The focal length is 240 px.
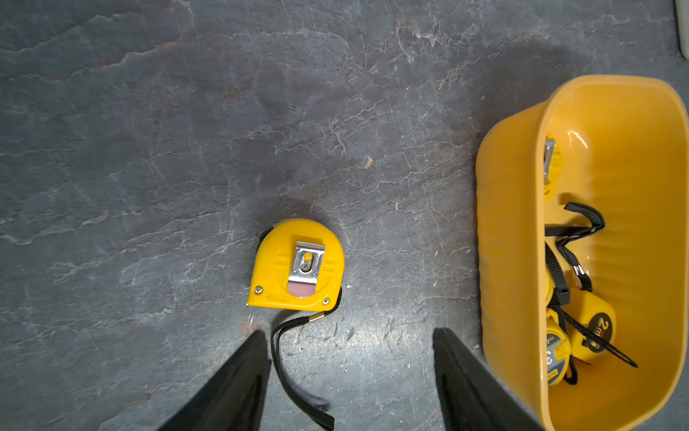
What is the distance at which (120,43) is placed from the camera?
0.458 feet

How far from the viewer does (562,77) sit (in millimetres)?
237

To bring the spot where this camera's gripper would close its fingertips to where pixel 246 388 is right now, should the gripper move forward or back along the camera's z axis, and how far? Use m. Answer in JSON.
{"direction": "back", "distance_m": 0.017}

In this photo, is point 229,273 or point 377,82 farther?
point 377,82

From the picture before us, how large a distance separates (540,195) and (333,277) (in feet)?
0.45

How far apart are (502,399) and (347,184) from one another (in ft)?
0.46

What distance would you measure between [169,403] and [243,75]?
0.672ft

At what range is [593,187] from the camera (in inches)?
9.35

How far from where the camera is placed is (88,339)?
0.467 feet

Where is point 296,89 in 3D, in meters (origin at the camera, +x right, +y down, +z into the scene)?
(-0.036, -0.078, 0.168)

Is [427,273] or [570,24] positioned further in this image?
[570,24]

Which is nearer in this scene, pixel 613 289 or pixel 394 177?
pixel 394 177

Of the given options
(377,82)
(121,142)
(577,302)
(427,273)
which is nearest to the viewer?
(121,142)

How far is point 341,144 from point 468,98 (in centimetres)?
12.1

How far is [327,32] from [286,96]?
0.05 m

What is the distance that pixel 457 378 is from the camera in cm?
7.5

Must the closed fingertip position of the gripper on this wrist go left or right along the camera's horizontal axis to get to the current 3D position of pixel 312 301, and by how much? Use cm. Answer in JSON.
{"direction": "left", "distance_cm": 2.3}

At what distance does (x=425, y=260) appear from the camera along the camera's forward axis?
0.20 m

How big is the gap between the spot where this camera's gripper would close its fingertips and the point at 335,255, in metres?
0.07

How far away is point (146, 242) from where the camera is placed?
0.15 metres

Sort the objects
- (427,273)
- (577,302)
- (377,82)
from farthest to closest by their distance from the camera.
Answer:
(577,302), (427,273), (377,82)

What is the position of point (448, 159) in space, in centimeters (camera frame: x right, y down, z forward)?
(8.5, -3.9, 20.5)

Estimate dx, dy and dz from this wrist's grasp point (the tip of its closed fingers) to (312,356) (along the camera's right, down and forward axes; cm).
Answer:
(-2.6, 5.3, 8.6)

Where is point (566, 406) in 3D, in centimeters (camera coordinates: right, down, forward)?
(18.4, 15.5, 20.2)

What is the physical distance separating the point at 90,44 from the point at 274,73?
0.10 meters

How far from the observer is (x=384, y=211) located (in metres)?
0.19

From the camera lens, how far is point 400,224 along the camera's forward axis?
0.20 m
